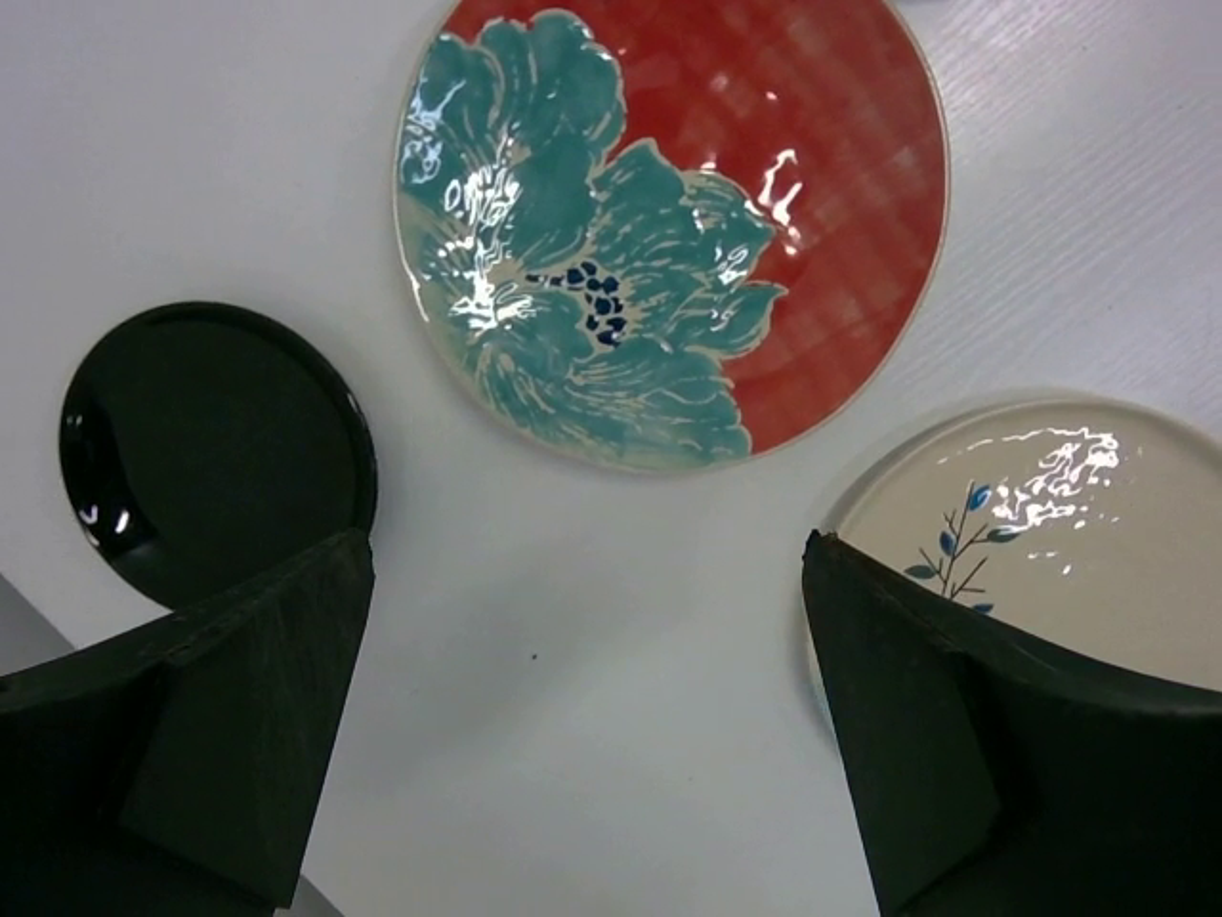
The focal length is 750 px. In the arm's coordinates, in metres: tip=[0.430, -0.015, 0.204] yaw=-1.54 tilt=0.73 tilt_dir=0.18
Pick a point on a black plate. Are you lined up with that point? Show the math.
Black plate: at (212, 449)
Where the gripper would land if it went straight down: (651, 441)
Offset right in the image: about -0.202 m
Offset up in the image: about -0.007 m
Image right, in the arm's axes = (cos(yaw), sin(yaw)) = (cos(-1.54), sin(-1.54)) = (0.031, -1.000)
Image up, in the arm's axes = (-sin(yaw), cos(yaw)) = (1.000, 0.031)
Move = offset right * image right + offset up * image up = -0.202 * (0.031, -1.000) + (-0.007) * (1.000, 0.031) = (-0.013, 0.202) m
New position = tip + move = (0.430, -0.015) + (-0.013, 0.202) = (0.417, 0.187) m
Length of the move = sqrt((-0.013)^2 + 0.202^2) = 0.202 m
Lined up (within 0.02 m)? 0.202 >= 0.02, so no
